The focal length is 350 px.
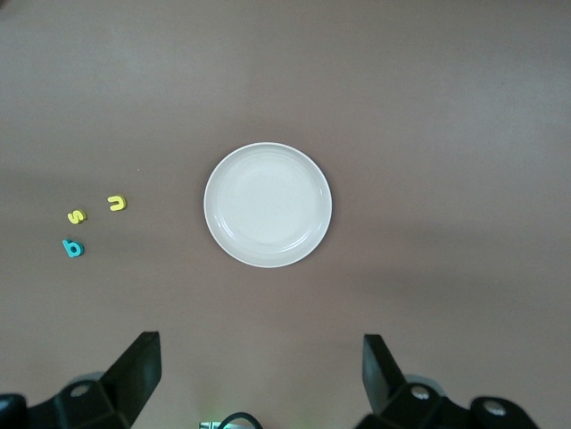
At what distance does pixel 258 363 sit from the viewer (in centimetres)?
63.1

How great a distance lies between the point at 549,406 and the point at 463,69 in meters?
0.62

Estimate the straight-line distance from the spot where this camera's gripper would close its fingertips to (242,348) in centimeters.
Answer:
50.0

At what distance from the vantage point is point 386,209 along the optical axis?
0.56 meters

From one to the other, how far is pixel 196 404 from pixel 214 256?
1.005 ft

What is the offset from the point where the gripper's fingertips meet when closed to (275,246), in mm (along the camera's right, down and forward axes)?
(-10, -10, 408)

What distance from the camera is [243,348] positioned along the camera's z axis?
625 mm

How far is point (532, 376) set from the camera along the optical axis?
2.022 feet

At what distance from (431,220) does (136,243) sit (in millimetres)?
491

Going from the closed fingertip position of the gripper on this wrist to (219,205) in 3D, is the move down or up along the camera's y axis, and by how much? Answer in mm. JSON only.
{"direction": "up", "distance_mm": 77}

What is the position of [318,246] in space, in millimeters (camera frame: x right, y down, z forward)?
(50, 50, 574)

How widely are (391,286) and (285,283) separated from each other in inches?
7.11

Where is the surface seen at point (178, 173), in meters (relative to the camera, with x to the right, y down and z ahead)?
(-0.175, -0.067, 0.554)

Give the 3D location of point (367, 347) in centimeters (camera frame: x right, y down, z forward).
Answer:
(3.2, 5.4, 14.1)

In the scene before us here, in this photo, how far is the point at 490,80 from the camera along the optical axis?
0.51 m

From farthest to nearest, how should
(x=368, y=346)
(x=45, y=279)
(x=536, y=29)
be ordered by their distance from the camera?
(x=45, y=279) > (x=536, y=29) > (x=368, y=346)

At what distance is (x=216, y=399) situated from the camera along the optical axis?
65.3 cm

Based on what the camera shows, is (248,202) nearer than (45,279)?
Yes

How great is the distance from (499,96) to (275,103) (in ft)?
1.10

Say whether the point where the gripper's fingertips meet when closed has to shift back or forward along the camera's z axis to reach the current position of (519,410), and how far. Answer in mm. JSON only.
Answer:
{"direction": "back", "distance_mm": 68}

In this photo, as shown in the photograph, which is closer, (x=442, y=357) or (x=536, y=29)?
(x=536, y=29)

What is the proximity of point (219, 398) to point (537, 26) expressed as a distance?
0.80m

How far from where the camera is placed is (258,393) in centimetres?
64.6

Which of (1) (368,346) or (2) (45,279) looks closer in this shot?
(1) (368,346)

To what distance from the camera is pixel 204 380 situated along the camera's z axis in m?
0.64

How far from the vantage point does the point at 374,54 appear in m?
0.50

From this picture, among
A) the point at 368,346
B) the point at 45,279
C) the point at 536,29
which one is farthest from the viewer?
the point at 45,279
